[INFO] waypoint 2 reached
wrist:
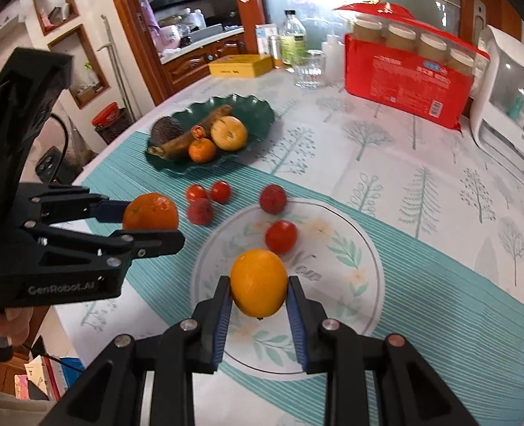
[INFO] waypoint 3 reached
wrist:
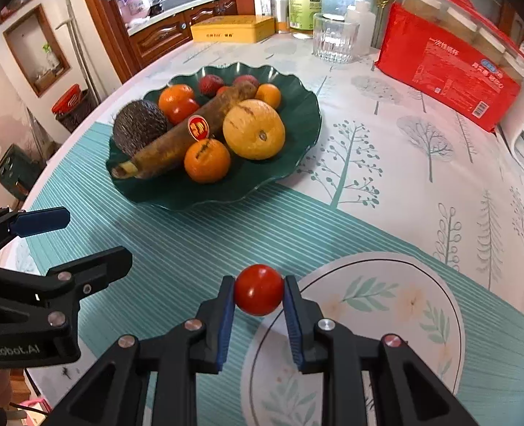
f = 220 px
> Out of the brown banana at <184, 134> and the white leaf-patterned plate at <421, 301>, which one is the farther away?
the brown banana
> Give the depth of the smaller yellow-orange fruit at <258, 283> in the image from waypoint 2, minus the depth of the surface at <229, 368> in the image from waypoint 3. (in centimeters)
-2.6 cm
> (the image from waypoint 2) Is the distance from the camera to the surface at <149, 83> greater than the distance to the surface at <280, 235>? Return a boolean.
true
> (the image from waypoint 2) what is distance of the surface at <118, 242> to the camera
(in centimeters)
10.0 cm
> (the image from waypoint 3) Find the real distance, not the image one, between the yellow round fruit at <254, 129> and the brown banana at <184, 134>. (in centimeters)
6.5 cm
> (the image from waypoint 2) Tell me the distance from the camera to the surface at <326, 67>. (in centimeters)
46.8 cm
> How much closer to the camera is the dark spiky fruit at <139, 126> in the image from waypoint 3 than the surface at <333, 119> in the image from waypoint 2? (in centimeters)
19.6 cm
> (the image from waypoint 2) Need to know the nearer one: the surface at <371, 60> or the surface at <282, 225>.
the surface at <282, 225>
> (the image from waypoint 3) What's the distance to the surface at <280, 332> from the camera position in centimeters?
14.1 cm
